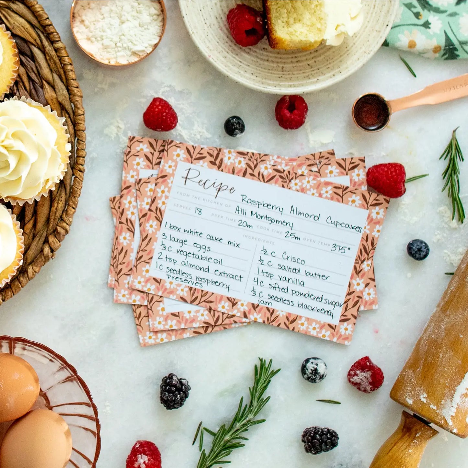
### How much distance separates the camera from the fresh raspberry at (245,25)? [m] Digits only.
0.481

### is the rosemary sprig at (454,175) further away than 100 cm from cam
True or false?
False

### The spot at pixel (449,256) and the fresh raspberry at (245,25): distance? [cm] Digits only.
21.0

